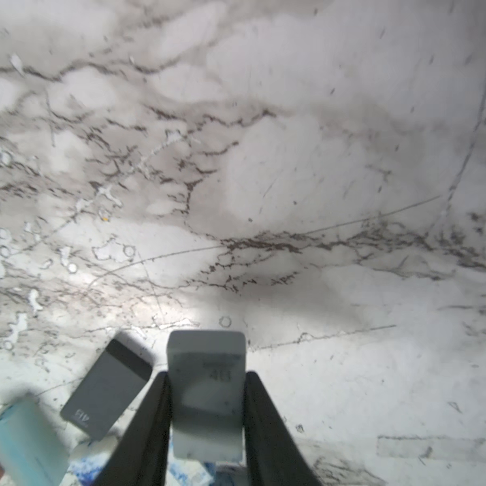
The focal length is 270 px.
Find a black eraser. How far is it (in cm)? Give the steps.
Location: (115, 380)
Edges: (80, 428), (134, 353)
Size in the image = √((134 - 80)² + (428 - 353)²) = 92 px
Actual size ≈ 4.5 cm
Depth = focal length × actual size / size in the image = 270 × 4.5 / 92 = 13.2 cm
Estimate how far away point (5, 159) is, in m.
0.118
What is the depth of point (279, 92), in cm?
10.4
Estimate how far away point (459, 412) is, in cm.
12.9
